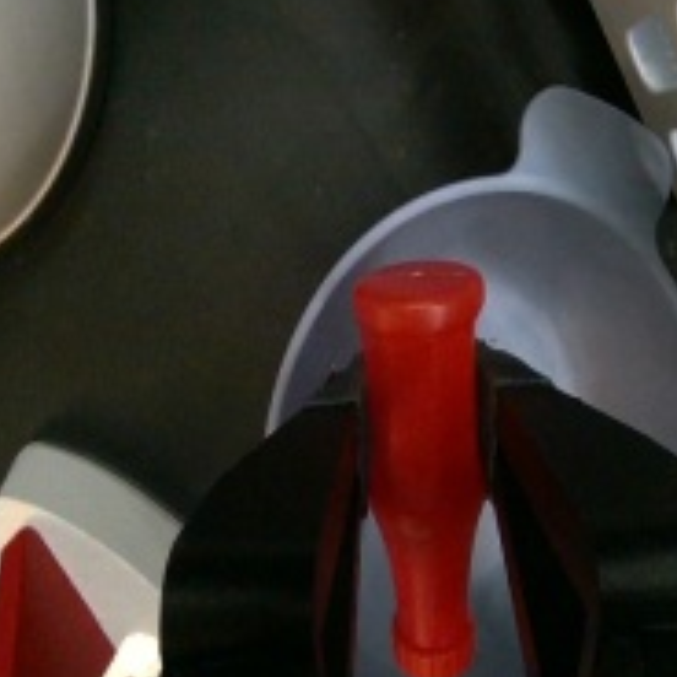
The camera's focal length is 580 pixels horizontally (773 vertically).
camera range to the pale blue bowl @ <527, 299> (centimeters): 19.0
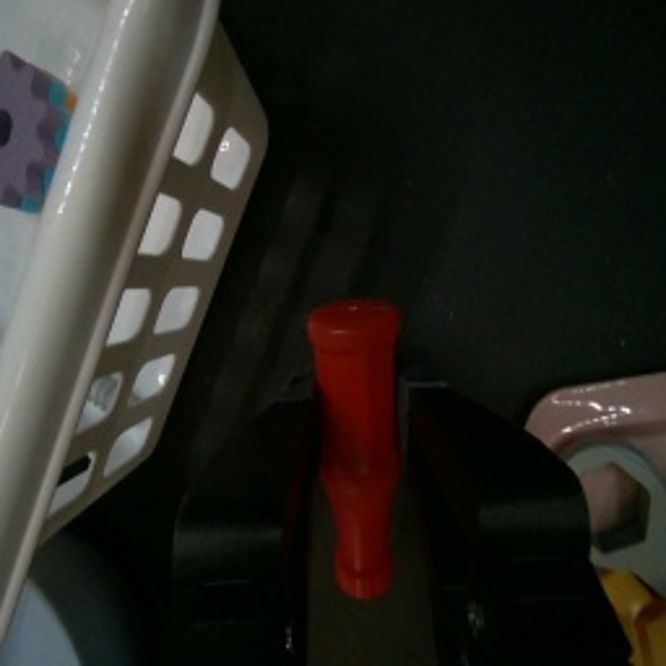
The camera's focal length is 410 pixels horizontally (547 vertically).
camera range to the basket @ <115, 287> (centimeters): 9.5
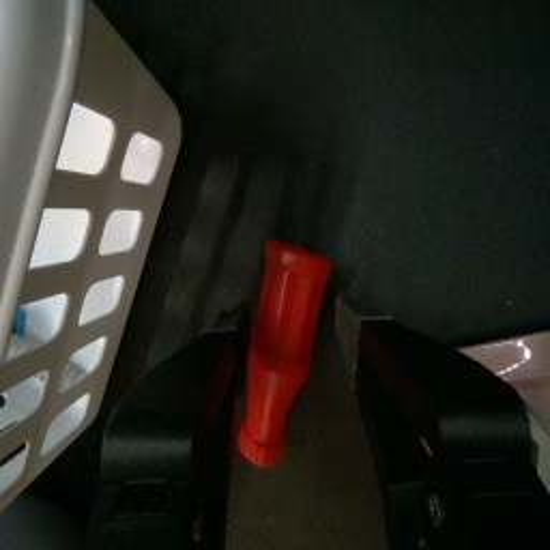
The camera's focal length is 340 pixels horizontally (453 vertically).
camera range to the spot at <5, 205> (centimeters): 7.1
